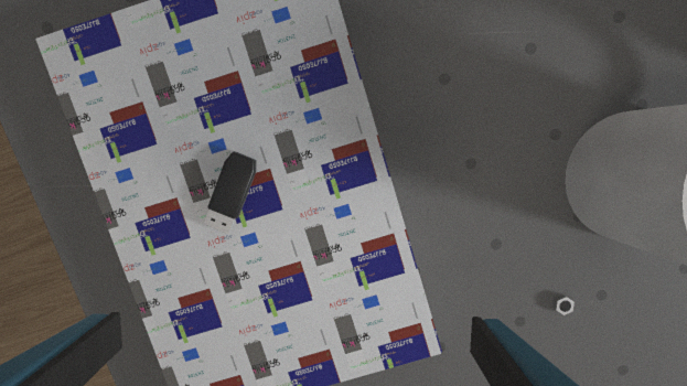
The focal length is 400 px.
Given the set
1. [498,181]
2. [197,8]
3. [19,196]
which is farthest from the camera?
[19,196]

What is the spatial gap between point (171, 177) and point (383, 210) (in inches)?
4.48

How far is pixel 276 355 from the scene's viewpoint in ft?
0.72

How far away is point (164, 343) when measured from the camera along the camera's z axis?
22.0 centimetres

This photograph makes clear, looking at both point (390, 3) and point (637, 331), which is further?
point (637, 331)

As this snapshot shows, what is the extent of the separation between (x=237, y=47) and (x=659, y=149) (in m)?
0.20

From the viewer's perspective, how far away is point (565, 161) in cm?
22.5

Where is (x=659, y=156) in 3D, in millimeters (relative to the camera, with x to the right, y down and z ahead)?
(128, -15, 162)

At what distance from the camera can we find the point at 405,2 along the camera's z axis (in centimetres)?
21.5

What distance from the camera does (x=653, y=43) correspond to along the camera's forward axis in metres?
0.22

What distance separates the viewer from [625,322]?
0.773 ft

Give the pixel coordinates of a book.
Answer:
(304,208)

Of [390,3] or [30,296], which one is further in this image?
[30,296]

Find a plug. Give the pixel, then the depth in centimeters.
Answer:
(231,192), 20.3 centimeters

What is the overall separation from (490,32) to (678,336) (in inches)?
8.28

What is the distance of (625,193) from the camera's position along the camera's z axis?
0.583ft

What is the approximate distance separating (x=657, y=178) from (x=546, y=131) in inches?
2.75

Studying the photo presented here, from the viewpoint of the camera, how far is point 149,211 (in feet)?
0.69

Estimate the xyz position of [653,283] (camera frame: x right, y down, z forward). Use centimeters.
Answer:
(18.1, 5.3, 23.3)

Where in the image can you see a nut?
(566, 308)
